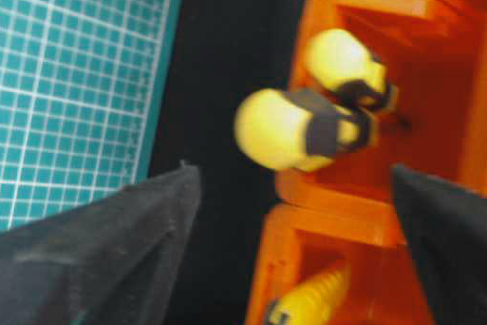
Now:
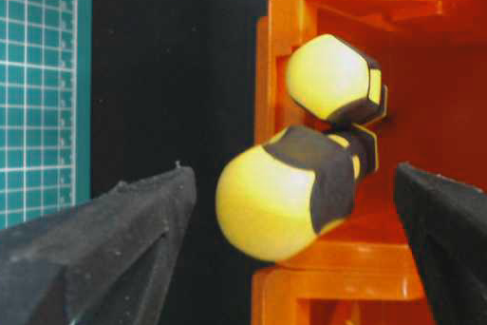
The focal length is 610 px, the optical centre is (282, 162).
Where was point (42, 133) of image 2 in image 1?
[123, 102]
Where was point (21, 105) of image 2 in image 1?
[111, 76]
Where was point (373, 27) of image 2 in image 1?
[394, 44]
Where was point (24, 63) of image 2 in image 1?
[119, 44]
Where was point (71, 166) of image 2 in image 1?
[140, 131]
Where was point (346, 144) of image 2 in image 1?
[348, 114]
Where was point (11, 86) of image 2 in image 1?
[106, 60]
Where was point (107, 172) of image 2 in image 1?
[168, 144]
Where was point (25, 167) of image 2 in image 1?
[106, 123]
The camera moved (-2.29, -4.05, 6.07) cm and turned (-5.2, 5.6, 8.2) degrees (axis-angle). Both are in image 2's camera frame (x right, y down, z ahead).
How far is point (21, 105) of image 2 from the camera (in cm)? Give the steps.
In image 1: (111, 76)
Lens distortion: small
With the camera's turn undone = (111, 76) rotated by (5.2, -5.6, -8.2) degrees = (26, 46)
Disparity in y = 46 - 105 = -59 px
Pixels from centre = 46 - 162 = -116 px
Depth = (focal length * move down - pixels from centre * move ahead) / disparity = (610 * (-4.05) - (-116) * 6.07) / (-59) = (-2470.5 - (-704.12)) / (-59) = -1766.38 / (-59) = 29.9 cm
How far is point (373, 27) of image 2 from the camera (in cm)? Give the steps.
In image 1: (394, 44)
Lens distortion: small
With the camera's turn undone = (394, 44) rotated by (5.2, -5.6, -8.2) degrees = (313, -24)
Disparity in x = 313 - 373 = -60 px
Pixels from centre = 313 - 282 = 31 px
Depth = (focal length * move right - pixels from centre * move ahead) / disparity = (610 * (-2.29) - 31 * 6.07) / (-60) = (-1396.9 - 188.17) / (-60) = -1585.07 / (-60) = 26.4 cm
